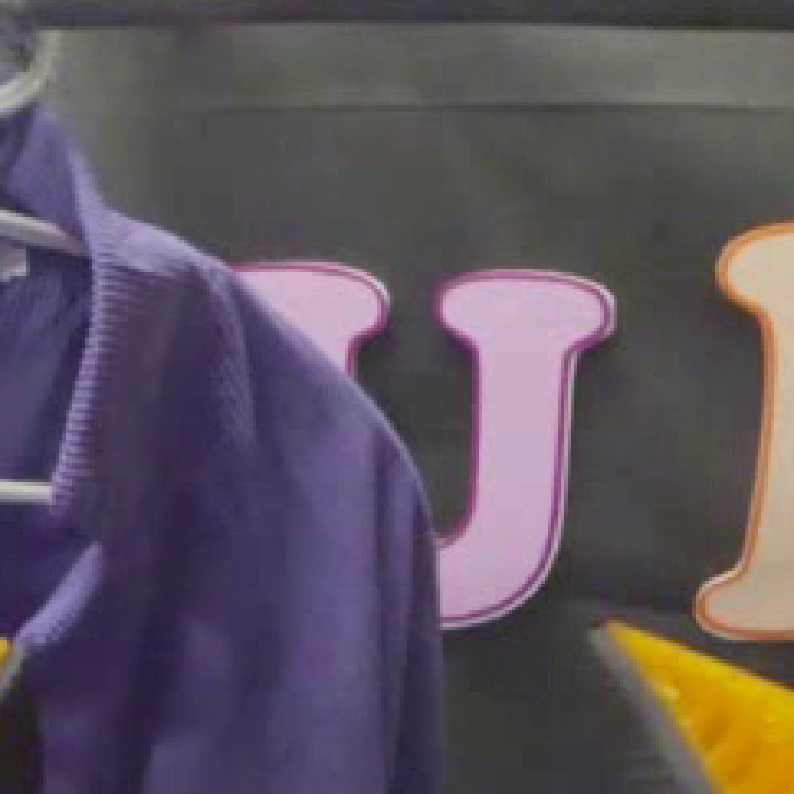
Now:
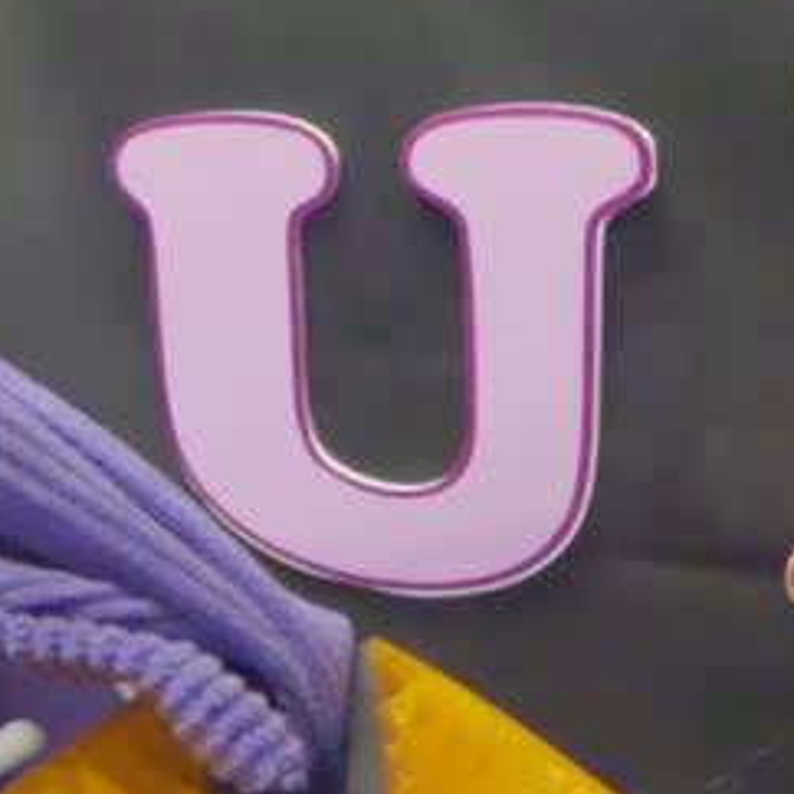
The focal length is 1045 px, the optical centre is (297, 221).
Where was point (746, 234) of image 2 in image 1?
[673, 366]
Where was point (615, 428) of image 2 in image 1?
[576, 500]
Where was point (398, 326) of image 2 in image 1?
[425, 423]
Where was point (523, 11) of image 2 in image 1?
[530, 205]
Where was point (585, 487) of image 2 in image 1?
[554, 542]
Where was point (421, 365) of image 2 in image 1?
[441, 453]
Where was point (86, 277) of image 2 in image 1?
hidden
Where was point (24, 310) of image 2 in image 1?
hidden
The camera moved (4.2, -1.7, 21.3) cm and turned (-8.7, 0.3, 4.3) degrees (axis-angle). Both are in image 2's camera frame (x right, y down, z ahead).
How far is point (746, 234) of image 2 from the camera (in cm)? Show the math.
In image 1: (673, 366)
Lens distortion: too large to triangulate
Depth by eye ≈ 43.3 cm
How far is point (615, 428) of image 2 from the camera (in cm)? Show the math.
In image 1: (576, 500)
Lens distortion: too large to triangulate
Depth by eye ≈ 46.4 cm
